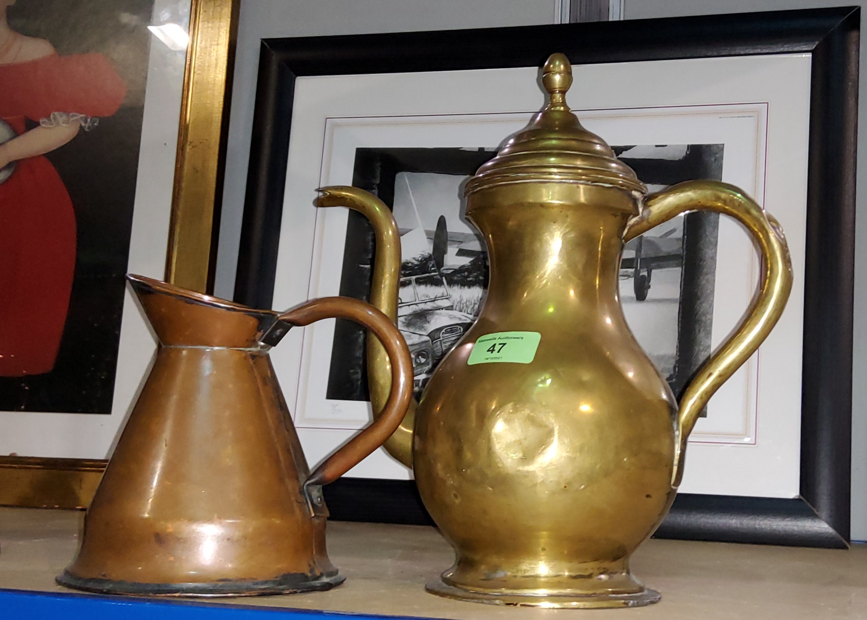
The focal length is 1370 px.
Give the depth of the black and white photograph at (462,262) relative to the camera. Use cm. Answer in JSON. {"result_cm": 120.0}
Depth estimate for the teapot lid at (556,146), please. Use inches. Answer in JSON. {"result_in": 34.9}
